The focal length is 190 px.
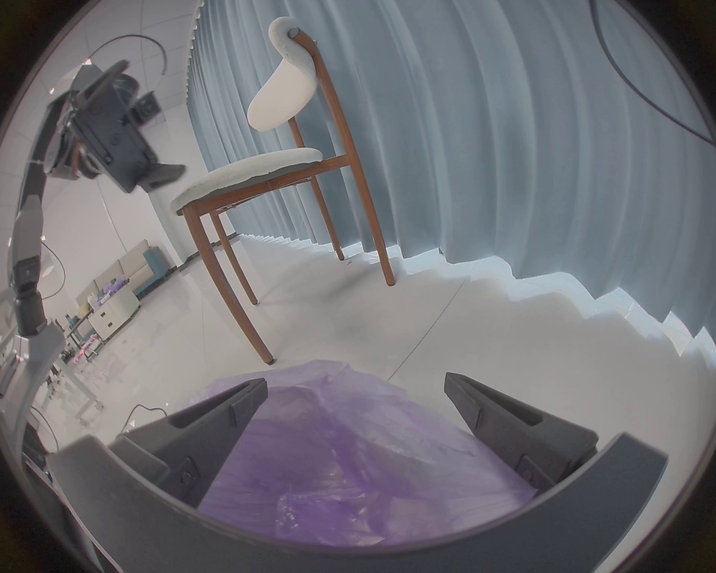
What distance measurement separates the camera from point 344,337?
1.582ft

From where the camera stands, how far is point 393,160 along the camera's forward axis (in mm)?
492

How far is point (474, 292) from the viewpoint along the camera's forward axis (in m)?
0.47

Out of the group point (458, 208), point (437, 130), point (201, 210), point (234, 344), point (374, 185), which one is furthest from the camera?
point (374, 185)

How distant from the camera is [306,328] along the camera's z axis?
1.793 ft

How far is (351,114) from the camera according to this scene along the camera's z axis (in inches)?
20.12

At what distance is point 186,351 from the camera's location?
0.61 metres

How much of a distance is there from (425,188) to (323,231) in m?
0.58

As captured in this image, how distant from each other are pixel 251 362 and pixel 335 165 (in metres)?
0.58

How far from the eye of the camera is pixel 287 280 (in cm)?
86.1

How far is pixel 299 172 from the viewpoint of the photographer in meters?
0.43

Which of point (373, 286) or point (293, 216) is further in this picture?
point (293, 216)

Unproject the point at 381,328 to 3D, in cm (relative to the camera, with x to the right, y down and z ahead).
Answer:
(6.0, 10.0, 47.0)

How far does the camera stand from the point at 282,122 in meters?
0.52

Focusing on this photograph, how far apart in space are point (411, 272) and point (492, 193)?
0.35 m

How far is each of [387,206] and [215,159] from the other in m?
2.63

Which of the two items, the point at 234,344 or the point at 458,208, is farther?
the point at 234,344

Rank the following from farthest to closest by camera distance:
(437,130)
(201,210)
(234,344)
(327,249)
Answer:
(327,249) > (234,344) > (437,130) > (201,210)

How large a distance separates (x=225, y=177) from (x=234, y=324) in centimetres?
59.1

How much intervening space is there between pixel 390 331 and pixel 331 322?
17.6 cm

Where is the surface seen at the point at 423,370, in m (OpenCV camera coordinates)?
(0.129, 0.160, 0.346)

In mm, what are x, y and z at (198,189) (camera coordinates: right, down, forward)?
(-279, -172, 254)

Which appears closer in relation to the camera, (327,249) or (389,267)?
(389,267)
